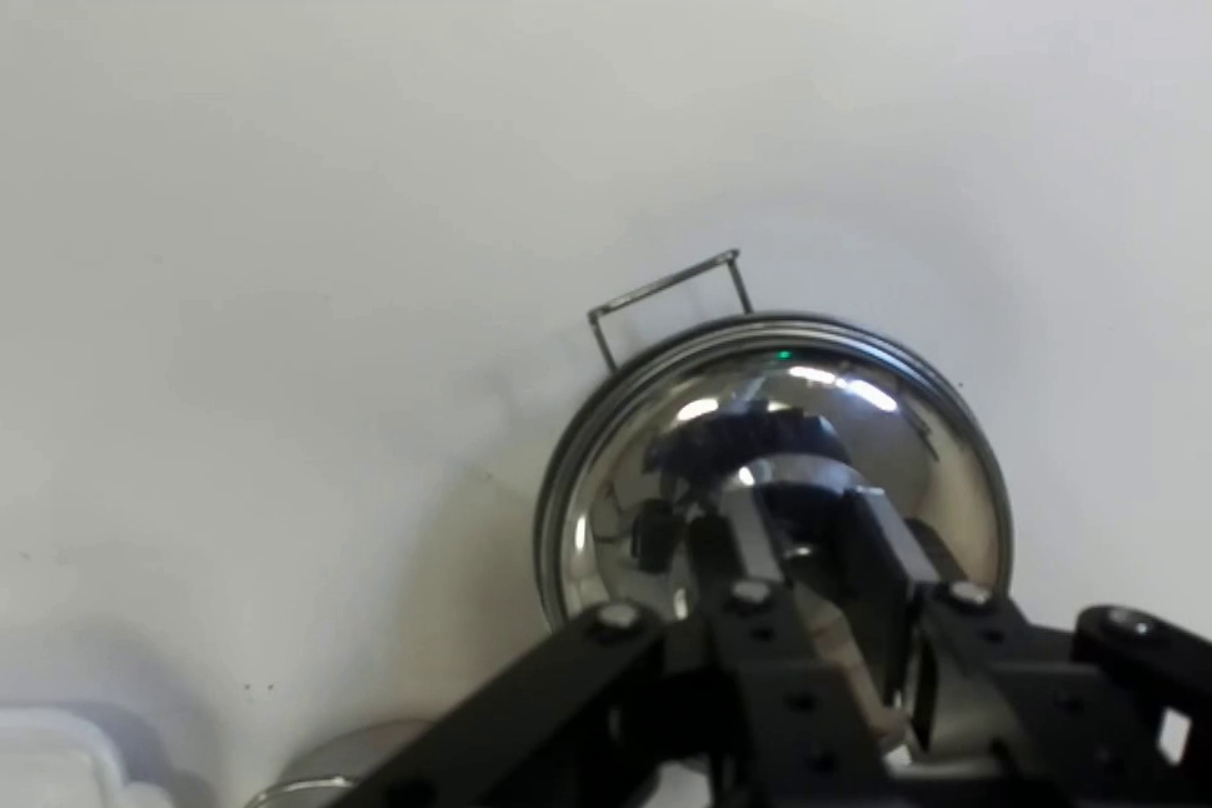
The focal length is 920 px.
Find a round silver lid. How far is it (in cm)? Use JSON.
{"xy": [786, 398], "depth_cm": 20.1}
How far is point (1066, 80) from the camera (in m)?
0.212
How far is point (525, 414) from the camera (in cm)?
23.0
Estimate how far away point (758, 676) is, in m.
0.104
